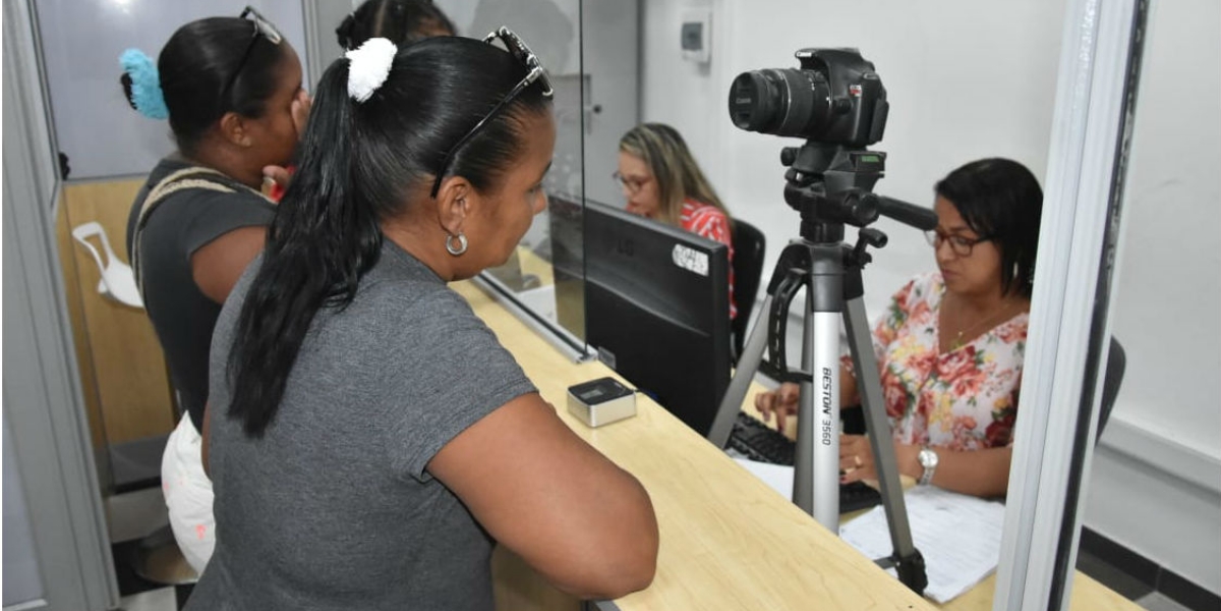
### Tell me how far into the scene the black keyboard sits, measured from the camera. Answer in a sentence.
The distance from the camera to the black keyboard is 1.57m.

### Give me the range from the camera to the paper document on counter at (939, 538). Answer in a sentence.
The camera's distance to the paper document on counter at (939, 538) comes out to 1.36m.

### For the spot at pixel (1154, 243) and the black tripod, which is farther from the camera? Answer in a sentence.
Out of the spot at pixel (1154, 243) and the black tripod, the one further from the camera is the spot at pixel (1154, 243).

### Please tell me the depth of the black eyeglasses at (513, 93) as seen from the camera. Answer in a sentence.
The range from the camera to the black eyeglasses at (513, 93) is 1.03m.

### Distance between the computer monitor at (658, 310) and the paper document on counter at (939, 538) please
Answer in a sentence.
The real-world distance between the computer monitor at (658, 310) and the paper document on counter at (939, 538) is approximately 0.45m.

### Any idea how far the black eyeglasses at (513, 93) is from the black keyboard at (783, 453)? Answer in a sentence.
The real-world distance between the black eyeglasses at (513, 93) and the black keyboard at (783, 453) is approximately 0.75m.

